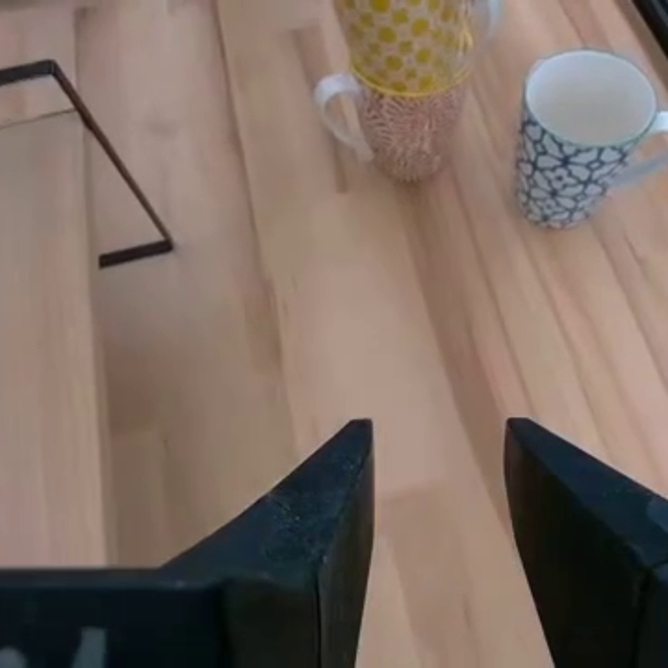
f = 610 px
1. From the camera's view, would pushing the white mug near 589,108 on its right side make it slide toward the yellow-patterned mug near 416,38?
Yes.
2. If a box is put right beside the yellow-patterned mug near 416,38 on its left-hand side in the picture, is it horizontally closer to the white mug near 589,108 than the yellow-patterned mug near 416,38 is?
No.
